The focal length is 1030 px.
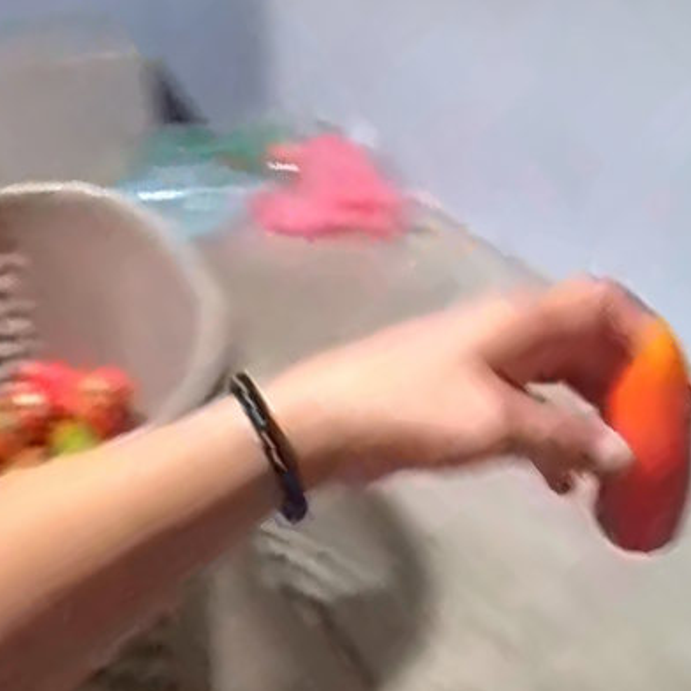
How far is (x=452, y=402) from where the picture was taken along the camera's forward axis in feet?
1.14

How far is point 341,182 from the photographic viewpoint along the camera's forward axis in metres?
1.26

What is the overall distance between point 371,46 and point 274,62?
0.18 meters

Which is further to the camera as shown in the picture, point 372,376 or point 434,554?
point 434,554

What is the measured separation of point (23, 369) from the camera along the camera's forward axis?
77.3cm

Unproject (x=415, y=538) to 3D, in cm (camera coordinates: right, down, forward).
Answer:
(5.1, 14.0, 75.4)

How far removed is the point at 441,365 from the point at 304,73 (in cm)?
150.2

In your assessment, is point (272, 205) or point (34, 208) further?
point (272, 205)

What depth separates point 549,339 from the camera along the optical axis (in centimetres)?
35.5

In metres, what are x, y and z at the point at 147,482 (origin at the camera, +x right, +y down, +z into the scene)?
(-0.065, 0.045, 0.341)

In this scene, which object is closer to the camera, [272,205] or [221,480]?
[221,480]

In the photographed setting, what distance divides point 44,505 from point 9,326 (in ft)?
1.45

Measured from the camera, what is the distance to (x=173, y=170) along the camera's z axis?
1.48 m

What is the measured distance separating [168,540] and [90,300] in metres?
0.44

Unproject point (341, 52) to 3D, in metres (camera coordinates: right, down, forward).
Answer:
(-0.007, -0.496, 1.713)

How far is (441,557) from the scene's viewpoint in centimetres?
74.8

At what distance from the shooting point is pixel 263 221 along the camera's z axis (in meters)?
1.27

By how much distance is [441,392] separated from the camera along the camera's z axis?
13.73 inches

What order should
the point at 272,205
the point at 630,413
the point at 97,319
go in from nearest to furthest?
the point at 630,413 < the point at 97,319 < the point at 272,205

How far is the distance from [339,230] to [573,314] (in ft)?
2.97

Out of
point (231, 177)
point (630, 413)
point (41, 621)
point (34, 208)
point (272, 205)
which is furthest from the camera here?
point (231, 177)

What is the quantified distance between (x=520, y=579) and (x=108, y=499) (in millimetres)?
452

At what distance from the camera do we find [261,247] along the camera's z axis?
1269 mm
